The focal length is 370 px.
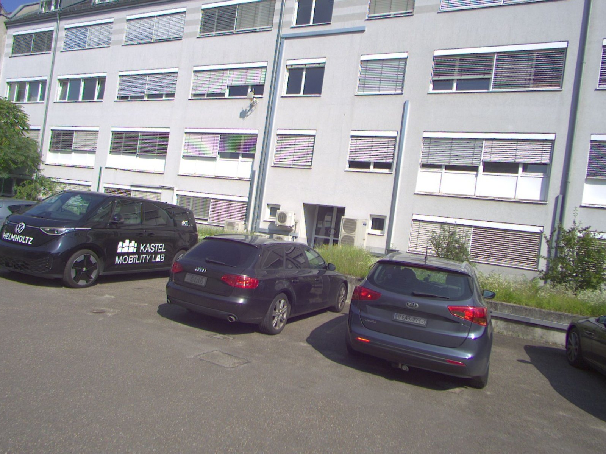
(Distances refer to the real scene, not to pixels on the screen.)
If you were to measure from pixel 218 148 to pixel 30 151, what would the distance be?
441 inches

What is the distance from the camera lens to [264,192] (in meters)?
16.9

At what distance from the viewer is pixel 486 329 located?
13.8 feet

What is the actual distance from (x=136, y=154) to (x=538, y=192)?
18615 mm

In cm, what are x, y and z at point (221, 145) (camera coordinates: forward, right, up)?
(1818, -399, 382)

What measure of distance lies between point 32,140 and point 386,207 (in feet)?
71.6

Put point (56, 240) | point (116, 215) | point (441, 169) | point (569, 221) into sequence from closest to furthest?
point (56, 240) → point (116, 215) → point (569, 221) → point (441, 169)

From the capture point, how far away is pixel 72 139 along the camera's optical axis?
80.7 feet

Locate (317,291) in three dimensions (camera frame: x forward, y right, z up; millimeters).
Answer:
(7007, 267, -1161)

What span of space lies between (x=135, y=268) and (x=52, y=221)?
199 centimetres

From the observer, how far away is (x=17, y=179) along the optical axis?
79.5 ft

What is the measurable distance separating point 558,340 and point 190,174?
1616 cm

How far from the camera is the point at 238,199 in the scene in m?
17.5

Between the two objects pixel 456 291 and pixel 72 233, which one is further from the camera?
pixel 72 233

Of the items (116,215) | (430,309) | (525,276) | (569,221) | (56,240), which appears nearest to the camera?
(430,309)

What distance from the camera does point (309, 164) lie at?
16250mm

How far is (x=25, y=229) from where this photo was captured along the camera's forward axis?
21.9 feet

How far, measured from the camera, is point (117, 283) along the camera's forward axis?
26.5 ft

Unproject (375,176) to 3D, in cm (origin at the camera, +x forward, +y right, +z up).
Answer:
(1509, 288, 193)

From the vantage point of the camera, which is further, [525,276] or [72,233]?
[525,276]

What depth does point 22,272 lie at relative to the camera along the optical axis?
6551 millimetres

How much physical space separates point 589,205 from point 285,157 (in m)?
11.3

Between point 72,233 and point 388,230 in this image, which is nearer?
point 72,233
